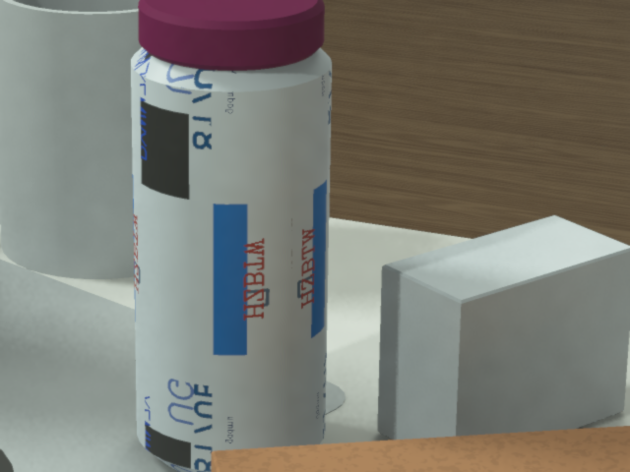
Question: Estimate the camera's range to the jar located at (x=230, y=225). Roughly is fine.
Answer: 26 inches.

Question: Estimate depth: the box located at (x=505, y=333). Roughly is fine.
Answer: 28 inches.

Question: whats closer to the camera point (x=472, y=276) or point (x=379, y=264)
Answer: Point (x=472, y=276).

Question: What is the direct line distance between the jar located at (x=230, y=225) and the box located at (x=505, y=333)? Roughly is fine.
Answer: 4 inches.

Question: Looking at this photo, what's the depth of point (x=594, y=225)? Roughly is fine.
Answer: 123 inches.

